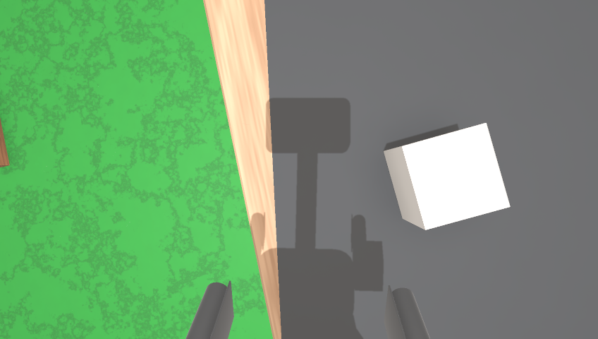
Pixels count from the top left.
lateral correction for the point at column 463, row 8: right
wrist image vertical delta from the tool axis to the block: 15 millimeters up
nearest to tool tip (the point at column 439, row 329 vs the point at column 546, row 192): the point at column 439, row 329
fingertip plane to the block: 107 millimeters
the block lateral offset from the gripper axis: 96 millimeters right
